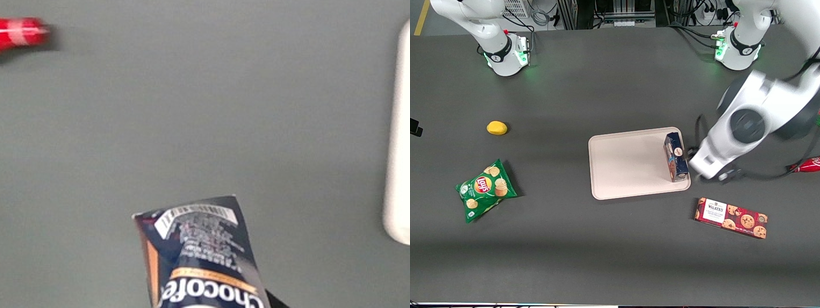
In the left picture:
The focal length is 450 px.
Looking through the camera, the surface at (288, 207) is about 43.9cm away.
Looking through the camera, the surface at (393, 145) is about 40.4cm away.
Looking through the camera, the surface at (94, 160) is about 45.6cm away.
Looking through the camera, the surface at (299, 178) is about 42.8cm away.
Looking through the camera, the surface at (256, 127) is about 41.5cm away.
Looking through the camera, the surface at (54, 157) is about 46.3cm away.
